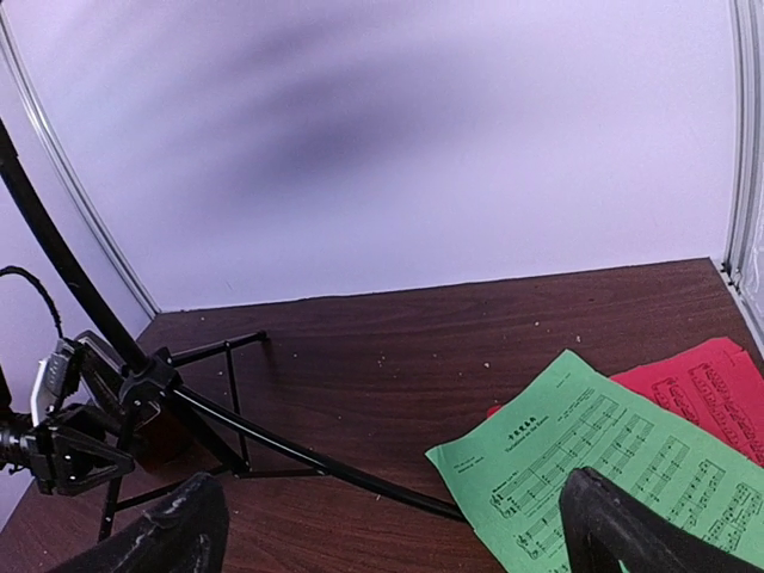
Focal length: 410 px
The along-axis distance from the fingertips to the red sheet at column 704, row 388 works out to 18.2 cm.
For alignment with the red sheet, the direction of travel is right.
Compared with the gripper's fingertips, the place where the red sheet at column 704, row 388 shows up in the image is higher.
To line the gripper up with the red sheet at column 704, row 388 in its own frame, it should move 31.6 cm to the right and 13.3 cm down.
